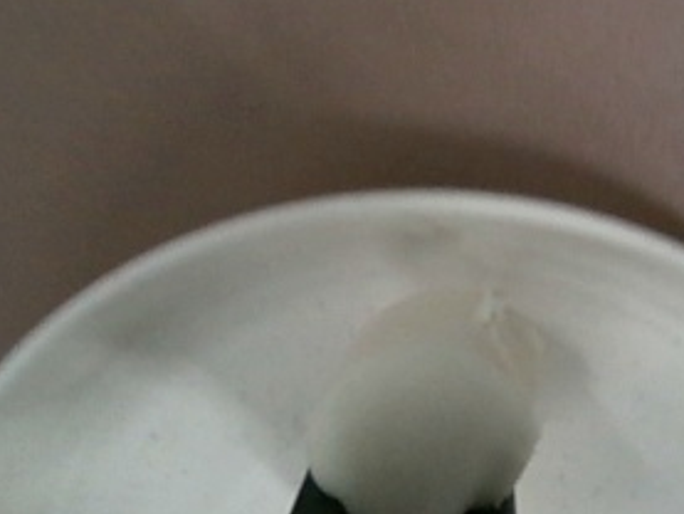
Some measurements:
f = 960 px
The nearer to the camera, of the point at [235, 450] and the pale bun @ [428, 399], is the pale bun @ [428, 399].
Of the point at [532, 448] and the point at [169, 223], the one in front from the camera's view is the point at [532, 448].
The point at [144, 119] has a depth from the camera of 18.1 cm.
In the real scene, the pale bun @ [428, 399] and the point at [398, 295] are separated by 3.9 cm, point to point.
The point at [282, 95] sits 17.5 cm from the camera.
